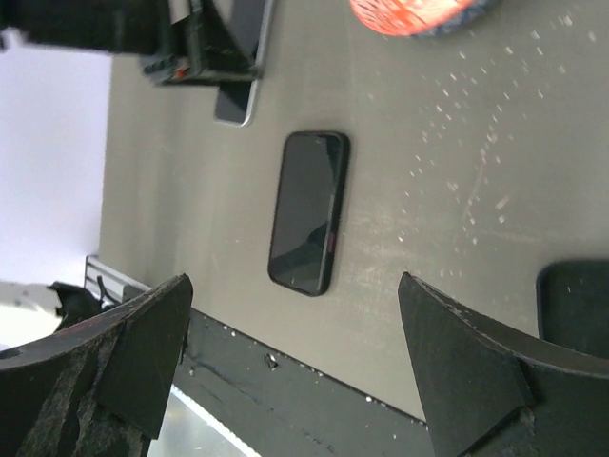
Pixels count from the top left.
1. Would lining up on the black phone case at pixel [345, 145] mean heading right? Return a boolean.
True
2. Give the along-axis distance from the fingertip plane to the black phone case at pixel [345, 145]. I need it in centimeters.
Close to 18.5 cm.
